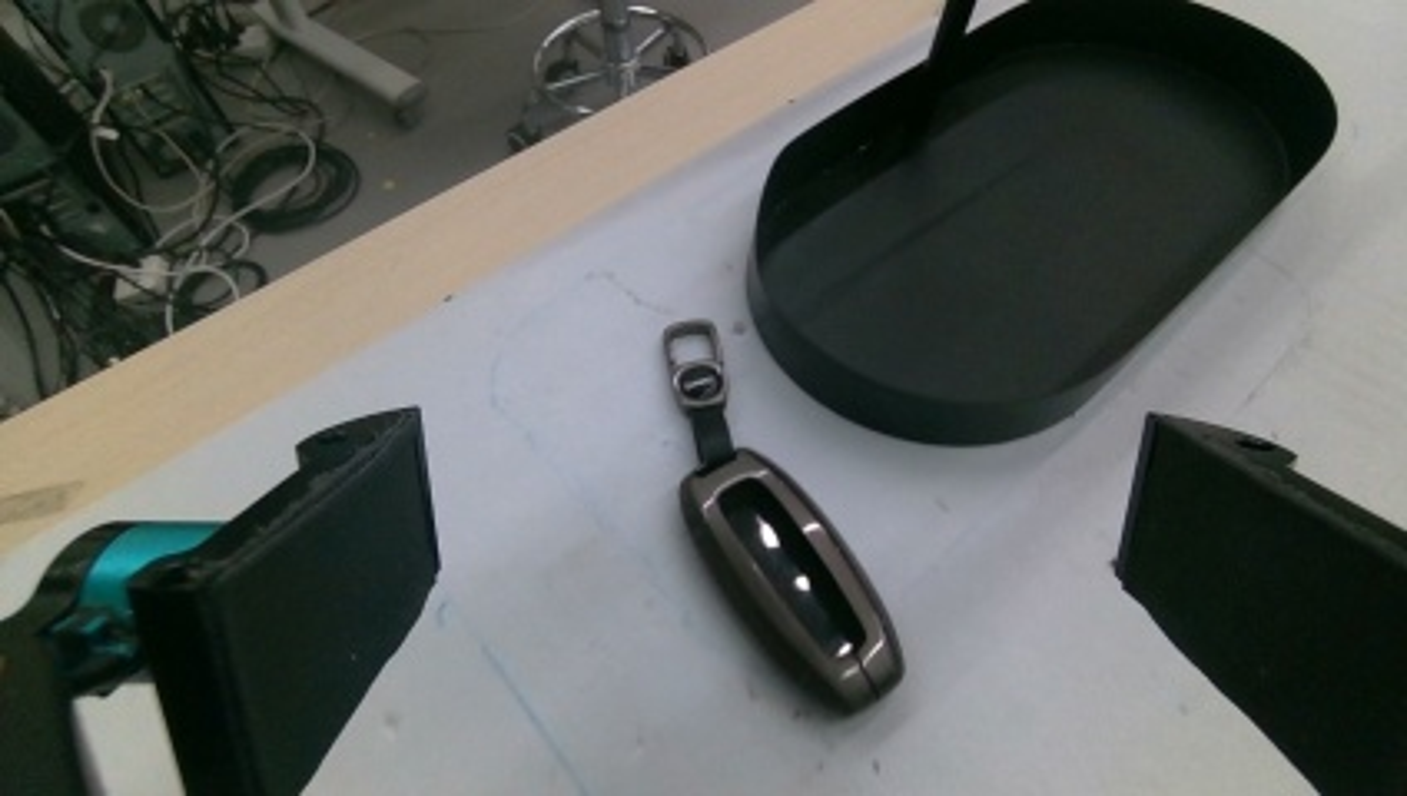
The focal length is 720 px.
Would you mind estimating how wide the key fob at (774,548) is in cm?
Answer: 3.6cm
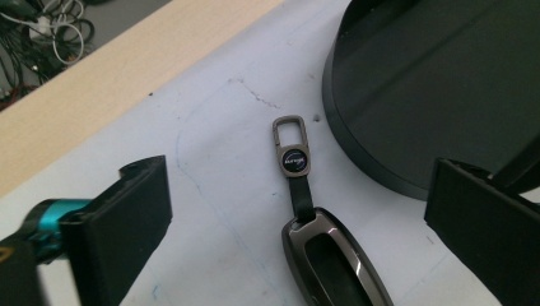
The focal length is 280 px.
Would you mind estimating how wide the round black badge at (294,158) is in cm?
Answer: 1.5cm
